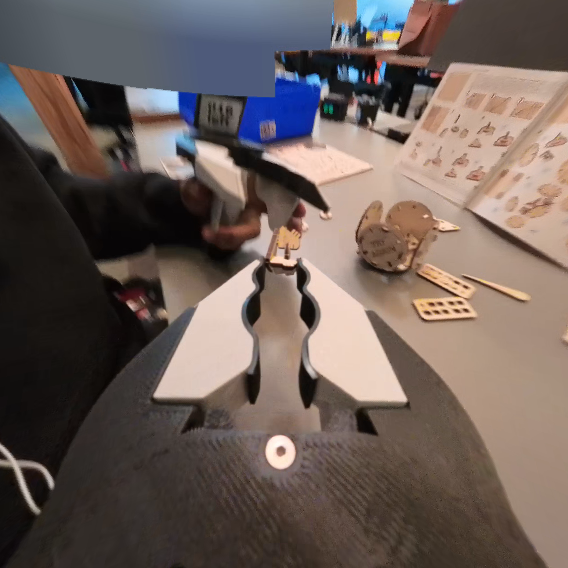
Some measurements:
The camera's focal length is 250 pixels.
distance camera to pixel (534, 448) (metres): 0.167
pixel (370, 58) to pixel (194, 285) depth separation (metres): 1.805
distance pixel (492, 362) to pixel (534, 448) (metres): 0.061
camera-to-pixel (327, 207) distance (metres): 0.169
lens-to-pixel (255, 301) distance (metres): 0.105
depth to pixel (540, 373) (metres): 0.203
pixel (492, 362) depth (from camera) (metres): 0.209
